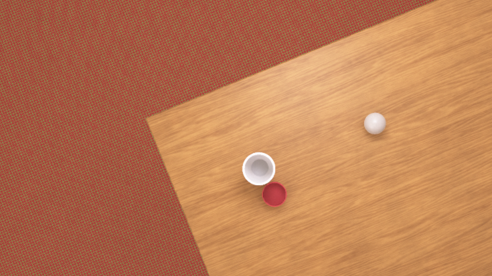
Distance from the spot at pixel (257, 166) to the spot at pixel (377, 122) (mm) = 254
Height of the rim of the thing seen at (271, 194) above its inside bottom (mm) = 16
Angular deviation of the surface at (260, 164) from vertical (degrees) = 89
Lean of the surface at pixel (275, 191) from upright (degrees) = 90
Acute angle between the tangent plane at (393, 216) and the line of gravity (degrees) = 90
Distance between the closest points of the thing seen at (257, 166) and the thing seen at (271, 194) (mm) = 12
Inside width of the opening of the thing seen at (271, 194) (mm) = 46
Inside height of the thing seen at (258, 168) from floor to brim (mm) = 69
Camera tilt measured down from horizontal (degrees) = 86
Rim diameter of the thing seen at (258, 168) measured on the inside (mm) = 55
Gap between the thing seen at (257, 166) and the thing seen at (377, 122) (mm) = 198
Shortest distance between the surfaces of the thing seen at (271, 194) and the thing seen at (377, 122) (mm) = 199
